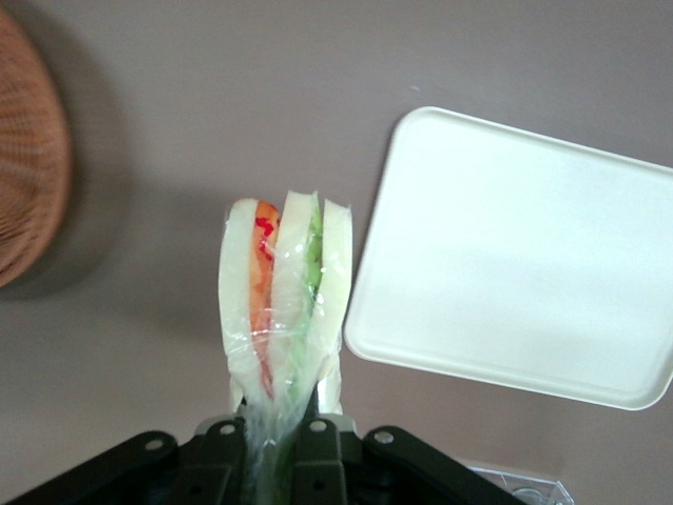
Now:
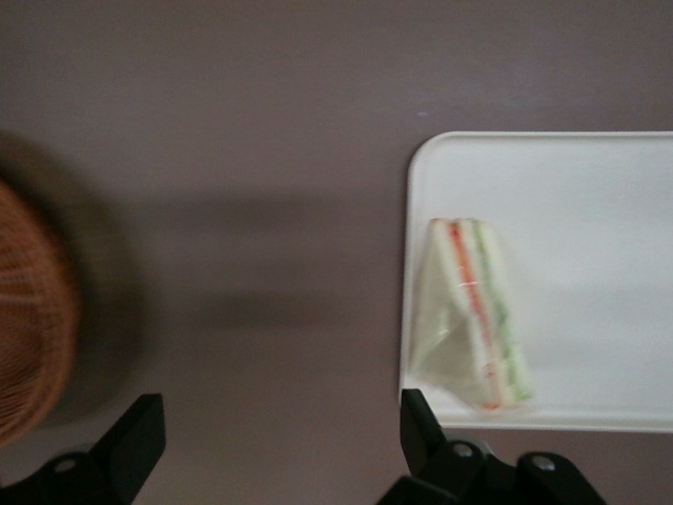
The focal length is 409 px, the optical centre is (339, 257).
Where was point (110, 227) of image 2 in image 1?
[118, 120]
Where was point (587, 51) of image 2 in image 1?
[549, 69]
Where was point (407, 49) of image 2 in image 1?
[414, 30]
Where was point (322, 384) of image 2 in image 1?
hidden
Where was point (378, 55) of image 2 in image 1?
[389, 28]
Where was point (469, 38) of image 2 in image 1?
[464, 34]
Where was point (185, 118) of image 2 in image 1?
[212, 38]
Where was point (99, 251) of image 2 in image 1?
[101, 140]
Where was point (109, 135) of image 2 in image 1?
[137, 34]
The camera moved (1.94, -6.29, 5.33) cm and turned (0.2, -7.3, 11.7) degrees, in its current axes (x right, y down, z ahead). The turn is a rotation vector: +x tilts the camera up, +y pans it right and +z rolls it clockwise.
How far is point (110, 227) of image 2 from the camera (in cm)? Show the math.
In image 1: (118, 120)
Lens distortion: small
Without the rotation = (118, 120) rotated by (-0.2, 7.3, -11.7) degrees = (160, 169)
Parallax in y = 169 - 227 = -58 px
Pixels from centre = 169 - 257 = -88 px
Depth = (focal length · move down - pixels from centre · move ahead) / parallax = (409 · (-6.29) - (-88) · 5.33) / (-58) = (-2572.61 - (-469.04)) / (-58) = -2103.57 / (-58) = 36.3 cm
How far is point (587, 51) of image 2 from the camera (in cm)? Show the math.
In image 1: (549, 69)
Lens distortion: small
Without the rotation = (549, 69) rotated by (-0.2, 7.3, -11.7) degrees = (572, 10)
Parallax in y = 10 - 51 = -41 px
Pixels from centre = 10 - 257 = -247 px
Depth = (focal length · move down - pixels from centre · move ahead) / parallax = (409 · (-6.29) - (-247) · 5.33) / (-41) = (-2572.61 - (-1316.51)) / (-41) = -1256.1 / (-41) = 30.6 cm
